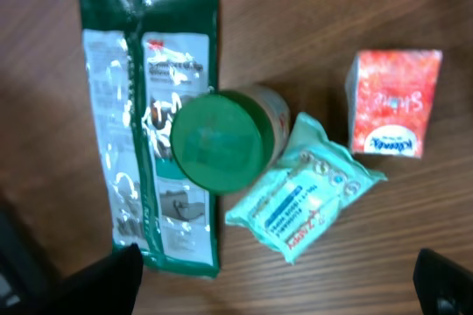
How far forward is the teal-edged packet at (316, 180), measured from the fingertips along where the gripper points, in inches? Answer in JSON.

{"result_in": 4.8}

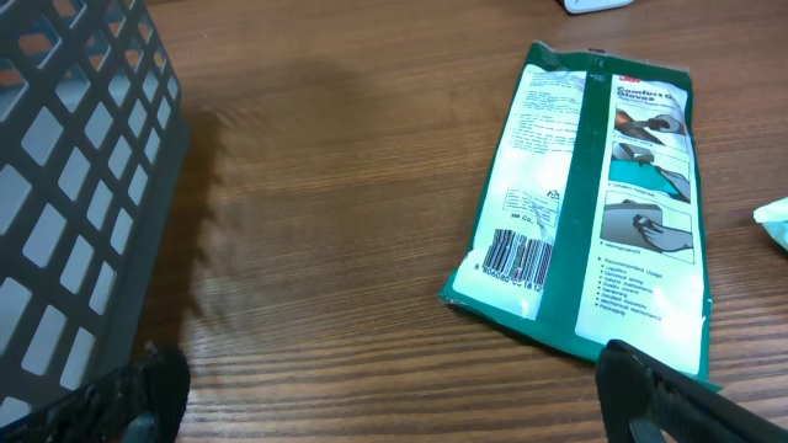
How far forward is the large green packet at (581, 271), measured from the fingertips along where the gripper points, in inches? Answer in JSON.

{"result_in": 4.8}

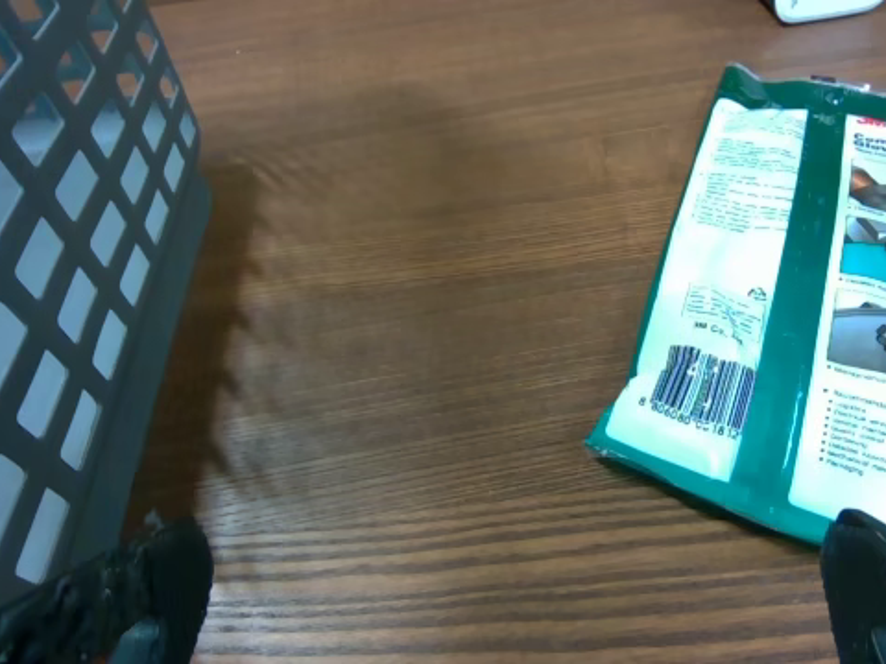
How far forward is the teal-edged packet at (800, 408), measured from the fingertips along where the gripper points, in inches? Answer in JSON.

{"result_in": 4.8}

